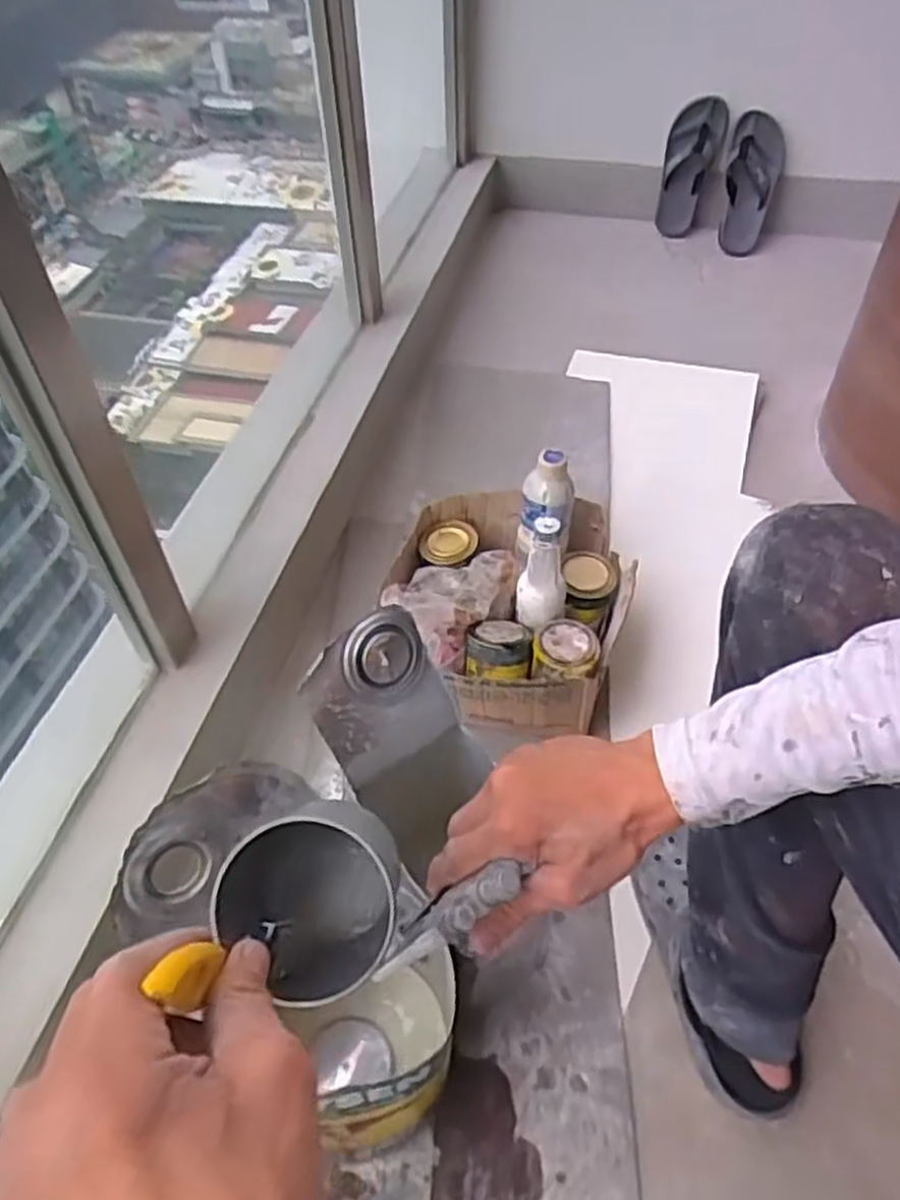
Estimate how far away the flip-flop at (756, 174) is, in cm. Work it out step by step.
Endpoints: (765, 112), (738, 256)
True size ≈ 28.8 cm
Apparent size = √((765 - 738)² + (256 - 112)²) = 147 px
Focal length ≈ 810 px
Distance from the camera = focal length × true size / apparent size = 810 × 28.8 / 147 = 158.7 cm
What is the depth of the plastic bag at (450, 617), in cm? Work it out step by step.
Endpoints: (420, 638), (512, 554)
True size ≈ 14.1 cm
Apparent size = √((512 - 420)² + (638 - 554)²) = 125 px
Distance from the camera = focal length × true size / apparent size = 810 × 14.1 / 125 = 91.4 cm
